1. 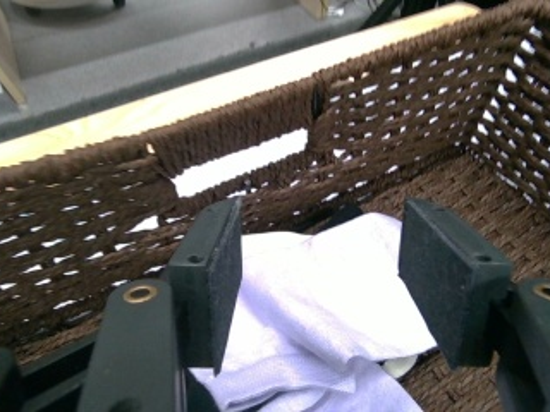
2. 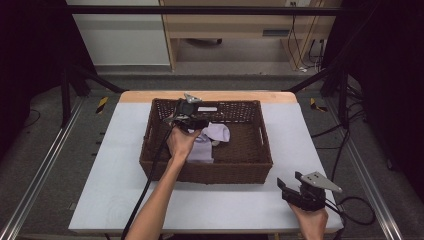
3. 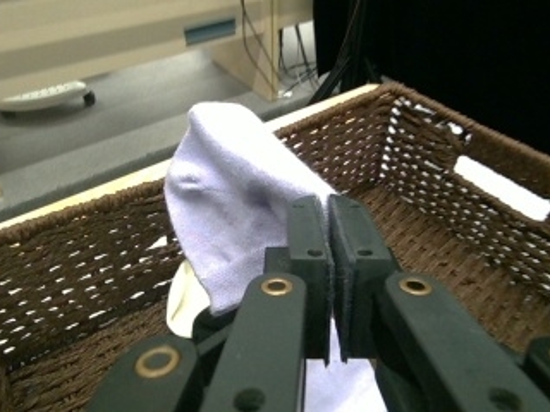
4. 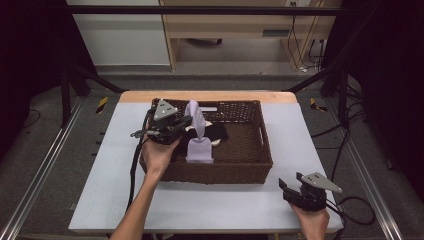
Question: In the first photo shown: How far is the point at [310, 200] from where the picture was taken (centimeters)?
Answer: The depth of the point at [310, 200] is 24.4 cm.

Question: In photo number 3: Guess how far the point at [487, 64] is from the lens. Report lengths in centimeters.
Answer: From where the picture was taken, the point at [487, 64] is about 118.0 cm away.

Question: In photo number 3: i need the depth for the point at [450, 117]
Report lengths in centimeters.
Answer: The point at [450, 117] is at a depth of 30.9 cm.

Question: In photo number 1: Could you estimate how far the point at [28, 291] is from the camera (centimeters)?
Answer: In camera coordinates, the point at [28, 291] has a depth of 19.0 cm.

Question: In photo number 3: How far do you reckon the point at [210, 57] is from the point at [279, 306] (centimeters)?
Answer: Taking depth into account, the point at [210, 57] and the point at [279, 306] are 232.3 cm apart.

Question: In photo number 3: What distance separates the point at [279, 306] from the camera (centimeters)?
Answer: Measured from the camera, the point at [279, 306] is 6.6 cm away.

